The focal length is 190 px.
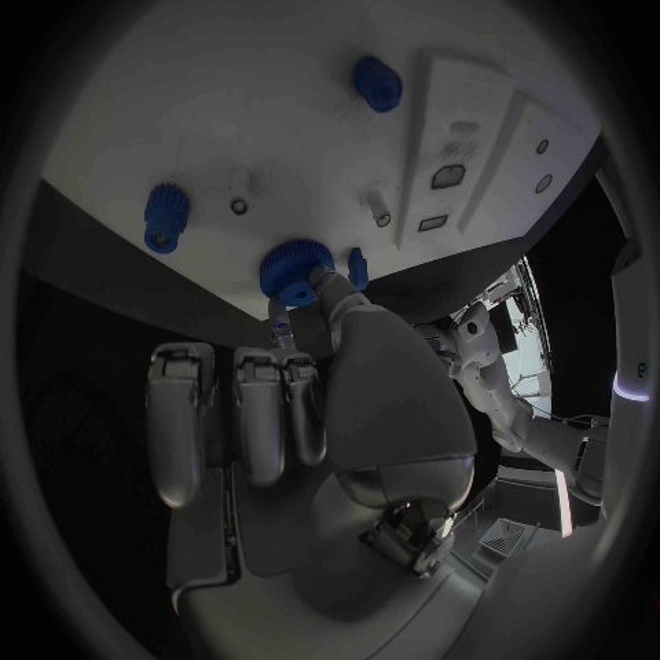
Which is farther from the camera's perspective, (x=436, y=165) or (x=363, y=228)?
(x=363, y=228)

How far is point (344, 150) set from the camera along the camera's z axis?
72mm

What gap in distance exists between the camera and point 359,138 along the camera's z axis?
67 millimetres

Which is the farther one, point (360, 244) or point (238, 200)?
point (360, 244)

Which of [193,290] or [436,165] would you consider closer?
[436,165]

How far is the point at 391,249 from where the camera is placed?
156mm

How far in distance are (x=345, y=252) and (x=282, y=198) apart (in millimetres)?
70

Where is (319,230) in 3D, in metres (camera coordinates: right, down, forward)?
(-0.004, -0.054, 0.118)

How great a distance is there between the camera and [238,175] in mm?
67

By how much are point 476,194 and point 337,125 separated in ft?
0.36

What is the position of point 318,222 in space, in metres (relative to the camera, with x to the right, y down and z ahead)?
(-0.005, -0.055, 0.111)

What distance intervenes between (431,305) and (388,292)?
0.647 ft

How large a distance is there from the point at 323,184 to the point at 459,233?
0.14m

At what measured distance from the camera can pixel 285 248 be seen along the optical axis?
12.0cm

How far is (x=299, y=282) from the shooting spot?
13.1cm

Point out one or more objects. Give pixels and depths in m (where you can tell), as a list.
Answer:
- large blue gear [294,270]: 0.129 m
- smaller blue gear [165,219]

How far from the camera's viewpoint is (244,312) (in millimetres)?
196

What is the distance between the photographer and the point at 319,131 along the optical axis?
0.06m
